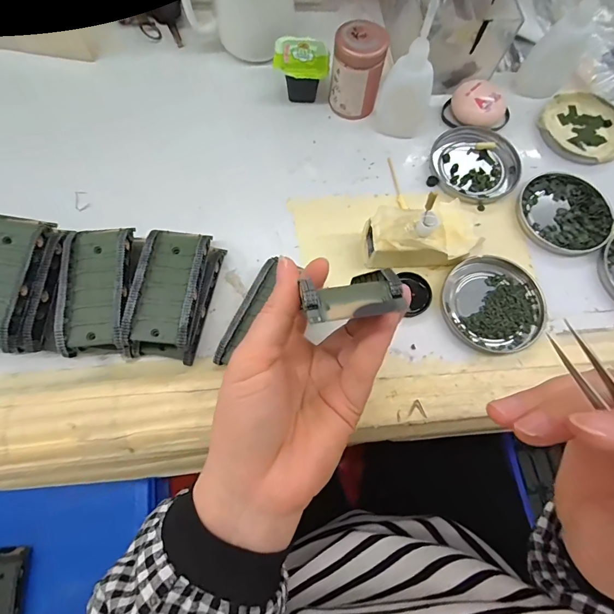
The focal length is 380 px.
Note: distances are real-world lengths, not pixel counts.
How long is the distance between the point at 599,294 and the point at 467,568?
0.769ft

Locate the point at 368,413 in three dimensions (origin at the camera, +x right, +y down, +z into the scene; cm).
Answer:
(4.5, 7.7, 27.8)

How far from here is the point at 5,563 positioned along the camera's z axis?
44.1cm

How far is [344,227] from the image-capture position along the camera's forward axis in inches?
12.90

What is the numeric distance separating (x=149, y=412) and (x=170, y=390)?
0.065 ft

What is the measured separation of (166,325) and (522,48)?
44.5 cm

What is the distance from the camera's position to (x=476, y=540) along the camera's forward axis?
37.9cm

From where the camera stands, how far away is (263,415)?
184 millimetres

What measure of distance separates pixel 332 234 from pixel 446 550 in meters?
0.25

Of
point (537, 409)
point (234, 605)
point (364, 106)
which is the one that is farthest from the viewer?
point (364, 106)

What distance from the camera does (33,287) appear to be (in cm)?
27.2

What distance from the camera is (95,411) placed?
267 mm

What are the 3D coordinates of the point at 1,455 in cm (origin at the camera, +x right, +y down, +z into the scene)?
(-20.7, 10.1, 26.0)

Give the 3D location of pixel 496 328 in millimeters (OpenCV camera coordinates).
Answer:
(147, 17, 296)

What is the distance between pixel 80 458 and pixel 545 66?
0.52m

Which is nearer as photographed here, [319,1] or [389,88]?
[389,88]

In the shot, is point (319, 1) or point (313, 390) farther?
point (319, 1)

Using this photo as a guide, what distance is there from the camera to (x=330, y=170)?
1.148 ft

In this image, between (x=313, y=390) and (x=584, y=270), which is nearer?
(x=313, y=390)

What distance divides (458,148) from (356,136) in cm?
9.5

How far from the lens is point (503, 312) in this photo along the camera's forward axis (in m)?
0.30

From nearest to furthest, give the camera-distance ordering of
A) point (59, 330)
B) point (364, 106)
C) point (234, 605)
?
point (234, 605) → point (59, 330) → point (364, 106)

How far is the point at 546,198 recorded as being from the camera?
0.35 meters
